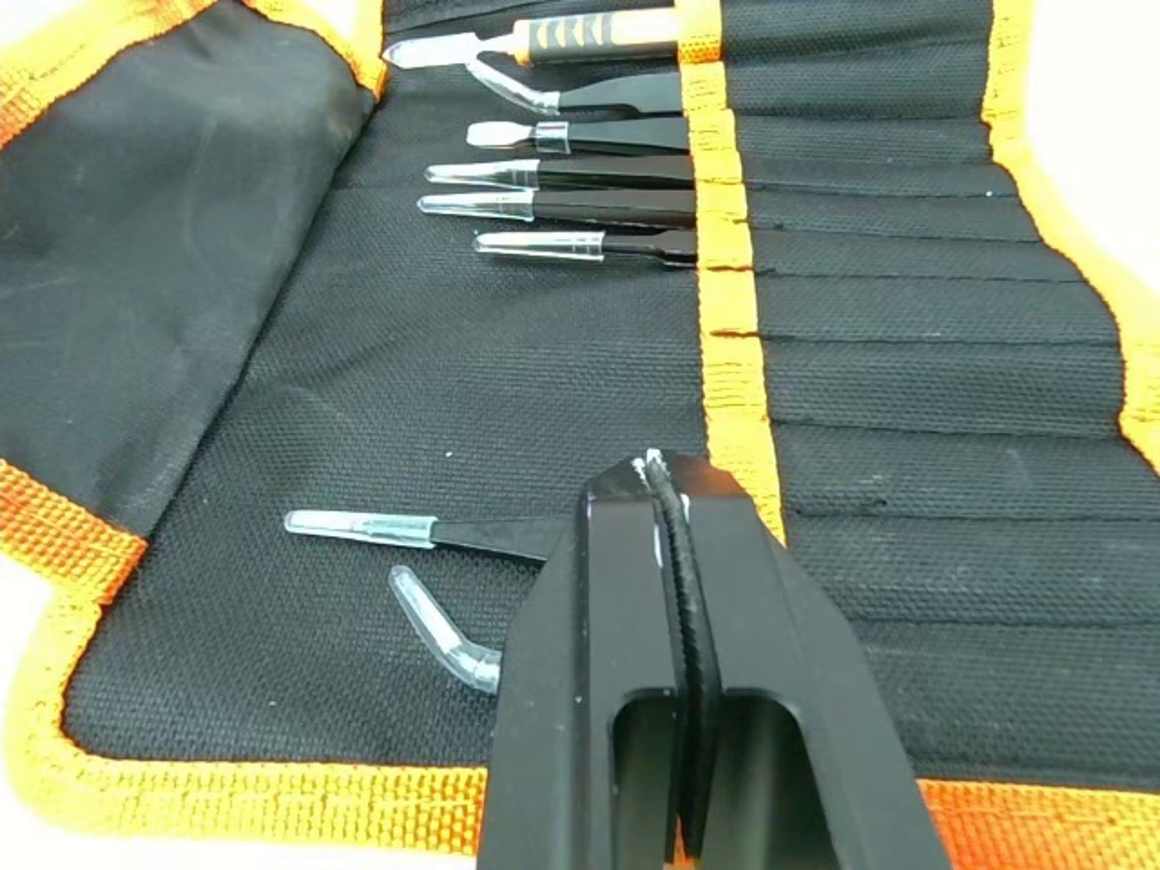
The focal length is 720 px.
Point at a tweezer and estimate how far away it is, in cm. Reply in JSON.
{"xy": [589, 207], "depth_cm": 15.1}
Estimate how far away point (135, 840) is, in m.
0.084
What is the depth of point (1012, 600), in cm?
9.6
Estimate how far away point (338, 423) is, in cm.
12.0
